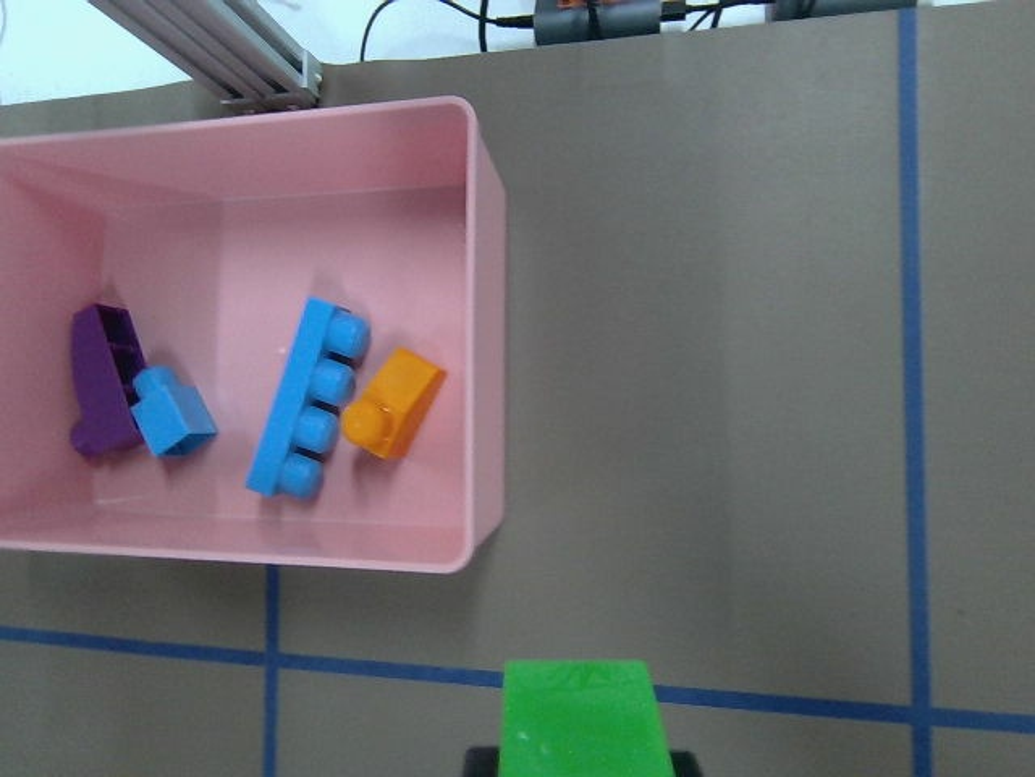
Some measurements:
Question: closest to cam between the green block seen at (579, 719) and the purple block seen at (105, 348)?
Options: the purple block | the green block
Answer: the green block

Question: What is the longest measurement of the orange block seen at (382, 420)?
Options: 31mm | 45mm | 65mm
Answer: 65mm

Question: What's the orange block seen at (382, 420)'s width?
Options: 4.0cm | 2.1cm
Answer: 4.0cm

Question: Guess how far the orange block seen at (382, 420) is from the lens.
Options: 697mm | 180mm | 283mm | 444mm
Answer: 444mm

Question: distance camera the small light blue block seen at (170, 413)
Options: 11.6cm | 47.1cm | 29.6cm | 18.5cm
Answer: 47.1cm

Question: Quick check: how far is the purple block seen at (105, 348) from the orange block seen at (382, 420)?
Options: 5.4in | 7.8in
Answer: 7.8in

